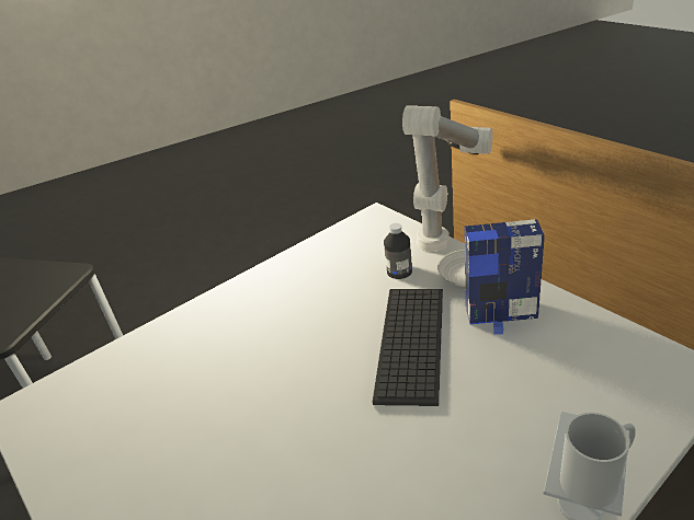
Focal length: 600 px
Question: the depth at the mug at (590, 473)? (Unit: meters)
Answer: Around 0.77 m

Question: Tell me the distance from the camera to the keyboard at (410, 349). (Unit: meters)
Answer: Around 1.27 m

Question: How much farther away does the bottle at (398, 253) sit than the box at (503, 270)? (Unit: meters)
Answer: Around 0.22 m

Question: Is the spot at (65, 373) nearer the camera than the spot at (453, 114), or is it the reverse?
Answer: The spot at (65, 373)

Question: Now find how far the bottle at (398, 253) is from the mug at (590, 473). (Unit: meters)
Answer: Around 0.78 m

